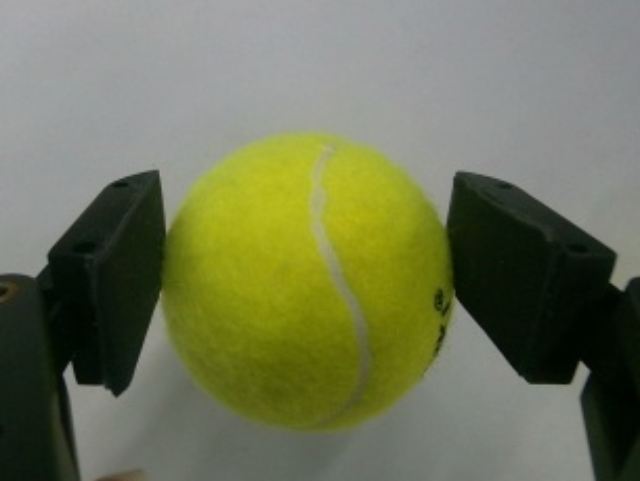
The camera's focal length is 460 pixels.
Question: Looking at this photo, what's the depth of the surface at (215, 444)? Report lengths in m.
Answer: 0.144

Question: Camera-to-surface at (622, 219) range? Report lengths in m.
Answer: 0.203

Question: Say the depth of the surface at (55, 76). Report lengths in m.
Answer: 0.172

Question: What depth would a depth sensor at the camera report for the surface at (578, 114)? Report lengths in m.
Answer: 0.216

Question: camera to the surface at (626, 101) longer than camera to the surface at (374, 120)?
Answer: yes

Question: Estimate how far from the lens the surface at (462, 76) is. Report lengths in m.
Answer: 0.210

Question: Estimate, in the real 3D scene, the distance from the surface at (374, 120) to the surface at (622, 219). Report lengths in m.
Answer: 0.112

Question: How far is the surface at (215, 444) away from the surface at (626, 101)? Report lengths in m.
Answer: 0.233

